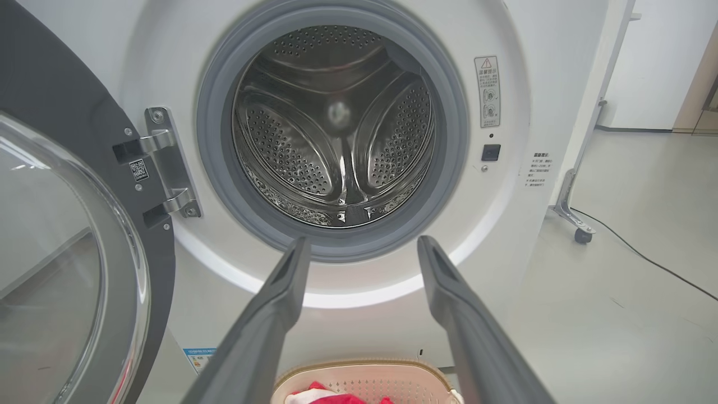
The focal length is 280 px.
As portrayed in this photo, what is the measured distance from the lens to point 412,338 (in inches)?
18.05

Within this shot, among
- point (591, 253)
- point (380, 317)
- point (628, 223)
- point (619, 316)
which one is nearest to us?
point (380, 317)

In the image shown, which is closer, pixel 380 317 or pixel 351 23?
pixel 351 23

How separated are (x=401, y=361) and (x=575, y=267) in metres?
0.75

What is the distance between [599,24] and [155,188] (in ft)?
1.60

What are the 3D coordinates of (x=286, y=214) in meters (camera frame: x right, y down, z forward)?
(-0.112, 0.022, 0.435)

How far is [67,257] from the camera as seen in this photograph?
0.657ft

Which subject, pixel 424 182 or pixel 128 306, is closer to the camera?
pixel 128 306

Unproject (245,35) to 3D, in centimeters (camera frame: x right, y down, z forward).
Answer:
(-11.2, -16.6, 26.9)

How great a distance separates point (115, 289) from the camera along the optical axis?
0.721ft

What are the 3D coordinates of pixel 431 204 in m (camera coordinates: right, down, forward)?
(0.097, 0.005, 0.364)

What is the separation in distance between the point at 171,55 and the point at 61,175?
0.17 m

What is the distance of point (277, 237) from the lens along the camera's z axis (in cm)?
37.5

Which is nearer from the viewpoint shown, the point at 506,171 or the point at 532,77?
the point at 532,77

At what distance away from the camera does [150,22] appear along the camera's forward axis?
247 millimetres

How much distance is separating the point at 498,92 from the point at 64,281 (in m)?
0.44

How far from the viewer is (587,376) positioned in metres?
0.53

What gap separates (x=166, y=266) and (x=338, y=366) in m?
0.28

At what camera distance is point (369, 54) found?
508mm

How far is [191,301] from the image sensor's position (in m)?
0.39

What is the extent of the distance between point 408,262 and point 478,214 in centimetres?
12.1

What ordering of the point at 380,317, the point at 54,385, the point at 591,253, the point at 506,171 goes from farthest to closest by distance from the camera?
the point at 591,253
the point at 380,317
the point at 506,171
the point at 54,385

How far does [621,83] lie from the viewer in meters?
2.38
